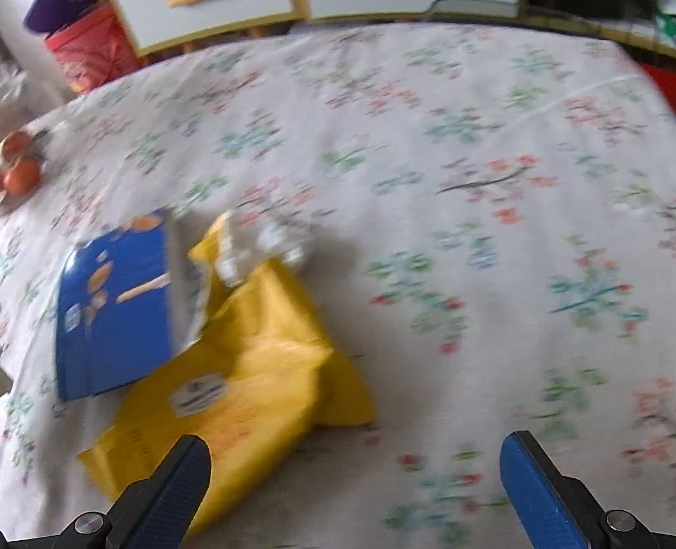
The point at <524, 74> further away than the point at <519, 427>? True or false?
True
Locate the soft yellow bag with one point. Don't guess: give 'n/a' if it isn't shown.
<247, 391>
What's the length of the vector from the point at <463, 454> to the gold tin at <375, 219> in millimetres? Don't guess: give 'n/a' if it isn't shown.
n/a
